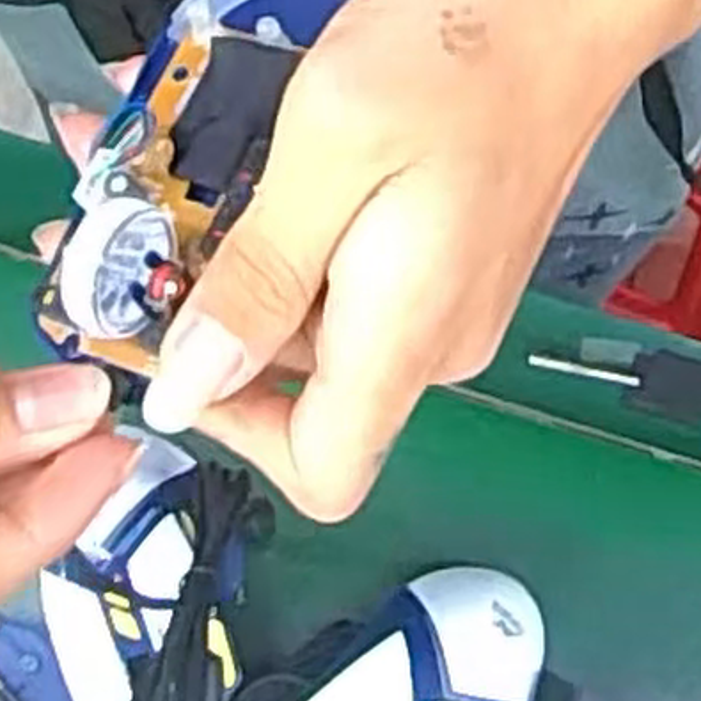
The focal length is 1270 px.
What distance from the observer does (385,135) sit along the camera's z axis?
22.0cm

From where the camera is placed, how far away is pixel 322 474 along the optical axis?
0.24 meters

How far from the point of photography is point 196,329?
0.24 metres

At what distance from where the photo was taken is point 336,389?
23.7 cm

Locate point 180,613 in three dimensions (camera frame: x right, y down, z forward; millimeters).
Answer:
(-63, 98, 492)

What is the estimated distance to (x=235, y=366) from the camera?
0.24 m

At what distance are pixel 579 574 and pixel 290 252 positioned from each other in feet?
1.01

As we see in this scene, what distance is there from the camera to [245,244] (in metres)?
0.23

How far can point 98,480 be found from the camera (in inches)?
9.66

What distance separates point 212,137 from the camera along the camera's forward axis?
27.1 centimetres

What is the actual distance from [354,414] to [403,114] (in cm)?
5.6

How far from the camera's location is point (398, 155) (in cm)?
22.1

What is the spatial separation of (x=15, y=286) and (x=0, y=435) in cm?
32.7

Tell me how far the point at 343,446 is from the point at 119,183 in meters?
0.07

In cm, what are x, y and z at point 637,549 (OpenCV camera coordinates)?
(11.5, 7.9, 50.2)

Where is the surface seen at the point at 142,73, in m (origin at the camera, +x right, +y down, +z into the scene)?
(-0.046, -0.062, 0.289)
